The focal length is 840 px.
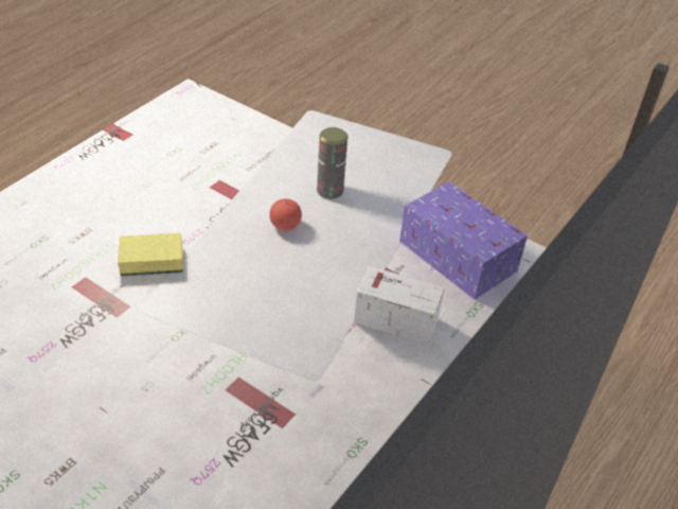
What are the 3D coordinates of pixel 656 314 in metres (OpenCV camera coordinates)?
(0.928, 0.175, 2.525)

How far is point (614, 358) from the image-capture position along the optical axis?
7.842 feet

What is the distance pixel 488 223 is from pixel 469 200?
6.3 cm

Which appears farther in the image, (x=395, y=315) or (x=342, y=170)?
(x=342, y=170)

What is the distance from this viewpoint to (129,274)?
1.418m

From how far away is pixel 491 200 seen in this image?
9.399 feet

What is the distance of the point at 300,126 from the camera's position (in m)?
1.766

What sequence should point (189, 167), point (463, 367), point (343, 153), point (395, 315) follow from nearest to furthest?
point (463, 367) → point (395, 315) → point (343, 153) → point (189, 167)

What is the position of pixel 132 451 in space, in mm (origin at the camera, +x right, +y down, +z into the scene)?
(-289, 276, 1175)

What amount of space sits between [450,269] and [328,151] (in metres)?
0.306

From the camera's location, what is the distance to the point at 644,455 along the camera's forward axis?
7.099 ft

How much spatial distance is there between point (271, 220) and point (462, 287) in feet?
1.163

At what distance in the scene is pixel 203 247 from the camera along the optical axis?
1483 millimetres

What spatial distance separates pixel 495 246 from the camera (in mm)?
1401

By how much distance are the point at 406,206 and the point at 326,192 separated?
7.34 inches

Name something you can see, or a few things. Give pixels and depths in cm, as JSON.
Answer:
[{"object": "can", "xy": [332, 162], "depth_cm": 153.5}, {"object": "box", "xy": [398, 304], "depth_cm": 131.3}, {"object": "sponge", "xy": [150, 253], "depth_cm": 141.7}]

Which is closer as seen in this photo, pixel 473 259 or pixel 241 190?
pixel 473 259

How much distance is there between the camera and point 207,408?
4.053ft
